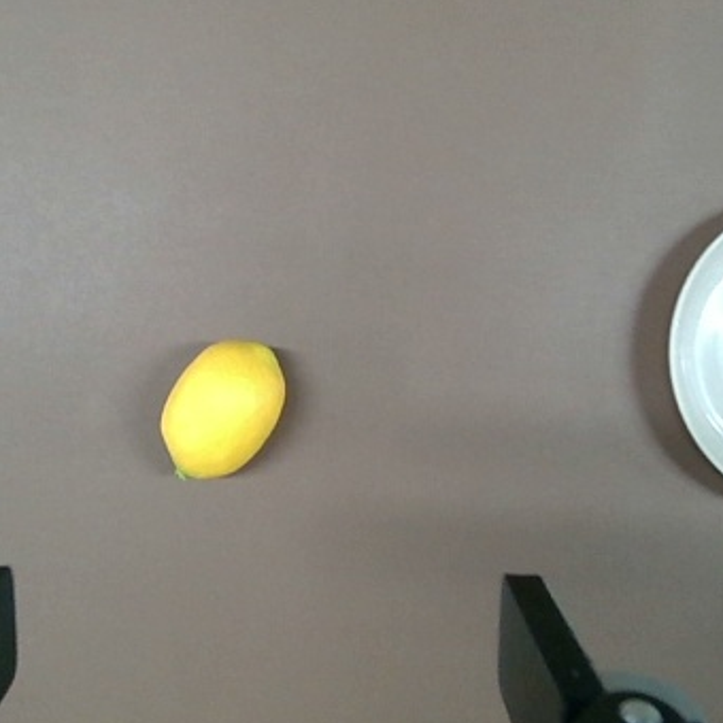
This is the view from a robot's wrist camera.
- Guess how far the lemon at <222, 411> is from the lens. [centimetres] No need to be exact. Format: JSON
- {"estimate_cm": 46}
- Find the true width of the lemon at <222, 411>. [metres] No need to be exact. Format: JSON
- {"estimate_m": 0.07}
